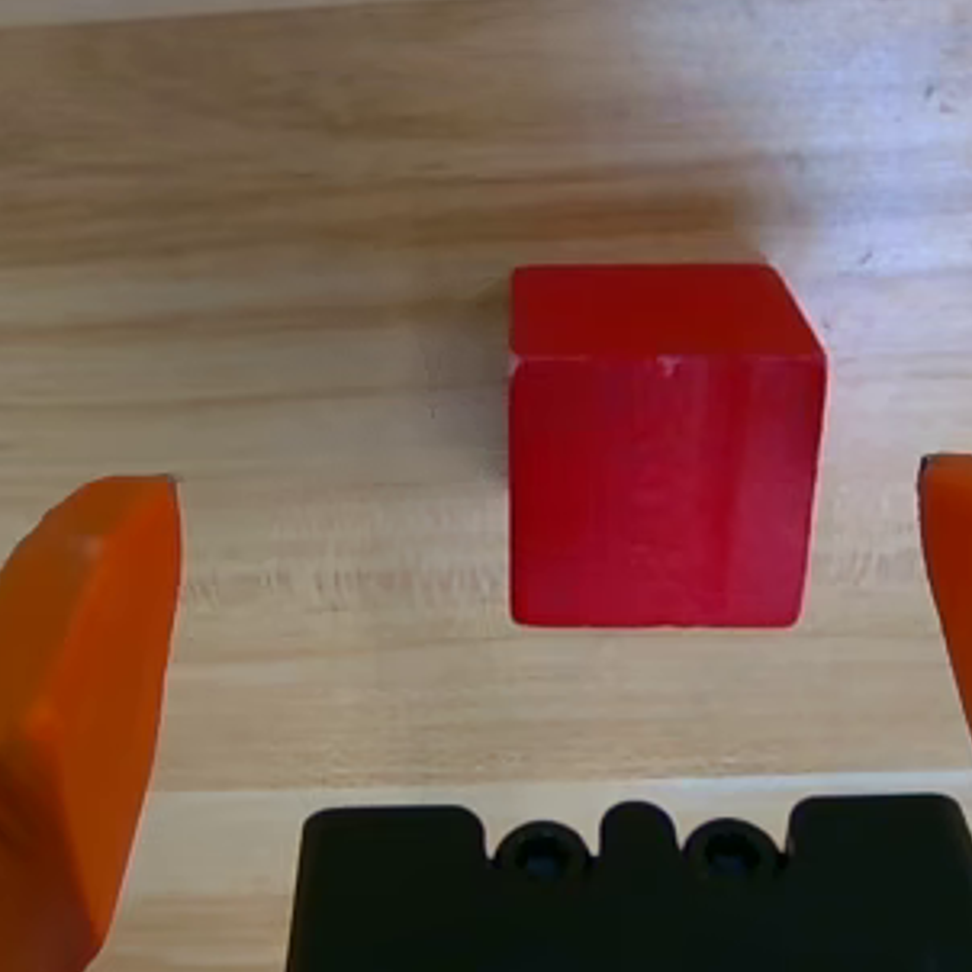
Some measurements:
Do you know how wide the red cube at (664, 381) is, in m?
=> about 0.039 m
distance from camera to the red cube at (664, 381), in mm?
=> about 156 mm
